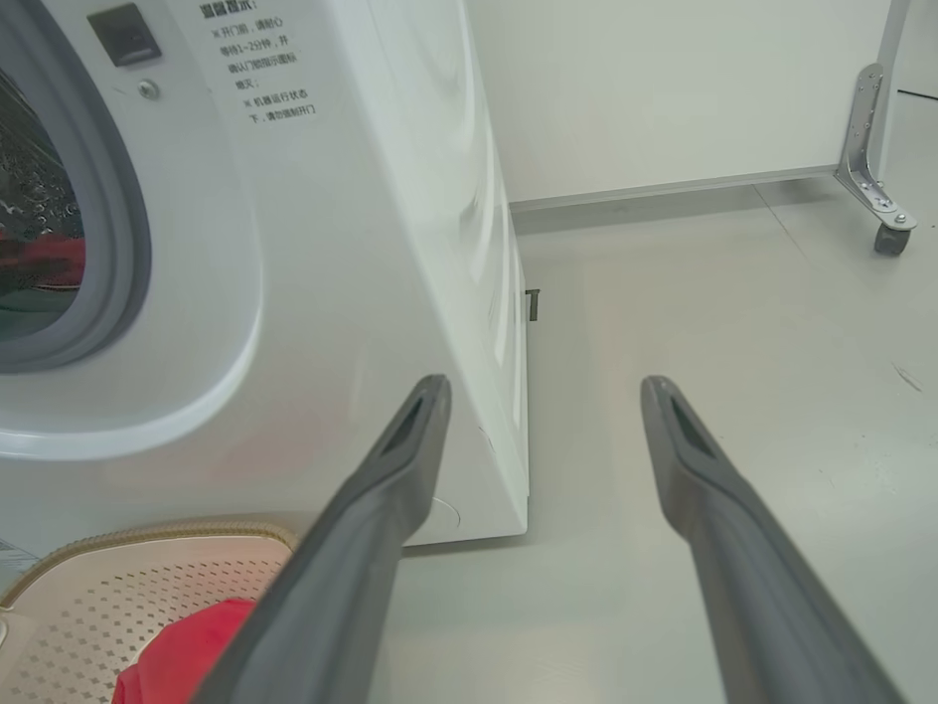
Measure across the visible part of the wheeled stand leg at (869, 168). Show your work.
Actual size ≈ 24.6 cm
Endpoints: (853, 93), (888, 255)
Apparent size = √((888 - 853)² + (255 - 93)²) = 166 px
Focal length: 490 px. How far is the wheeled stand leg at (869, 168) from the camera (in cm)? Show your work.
Distance = focal length × actual size / apparent size = 490 × 24.6 / 166 = 72.6 cm
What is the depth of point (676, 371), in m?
0.618
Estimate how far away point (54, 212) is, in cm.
27.1
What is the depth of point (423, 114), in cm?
27.0
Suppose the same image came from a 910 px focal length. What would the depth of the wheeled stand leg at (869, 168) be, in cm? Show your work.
Distance = focal length × actual size / apparent size = 910 × 24.6 / 166 = 134.9 cm
